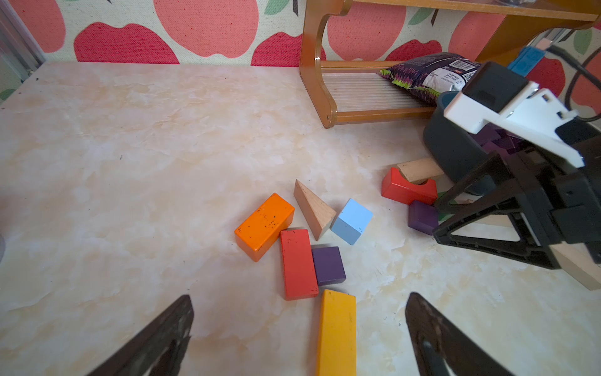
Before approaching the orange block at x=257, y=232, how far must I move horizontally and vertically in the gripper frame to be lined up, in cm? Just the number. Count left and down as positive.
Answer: [3.7, 4.2]
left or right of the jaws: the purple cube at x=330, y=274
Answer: right
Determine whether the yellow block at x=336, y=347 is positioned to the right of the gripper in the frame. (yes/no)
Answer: yes
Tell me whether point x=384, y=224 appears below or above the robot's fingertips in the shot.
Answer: above
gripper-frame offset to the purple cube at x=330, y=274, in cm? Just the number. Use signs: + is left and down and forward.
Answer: [-3.2, 7.5, 8.0]
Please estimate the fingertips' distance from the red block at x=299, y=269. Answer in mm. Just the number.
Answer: 106
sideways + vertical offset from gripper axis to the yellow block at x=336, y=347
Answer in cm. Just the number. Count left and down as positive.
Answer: [-3.2, 9.6]
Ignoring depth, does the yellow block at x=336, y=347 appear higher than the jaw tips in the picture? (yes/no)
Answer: no
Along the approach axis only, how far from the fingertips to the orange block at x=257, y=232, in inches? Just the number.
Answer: 3.8
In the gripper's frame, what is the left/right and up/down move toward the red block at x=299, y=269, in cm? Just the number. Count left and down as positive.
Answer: [-0.3, 6.9]
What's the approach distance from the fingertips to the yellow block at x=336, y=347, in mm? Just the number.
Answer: 31
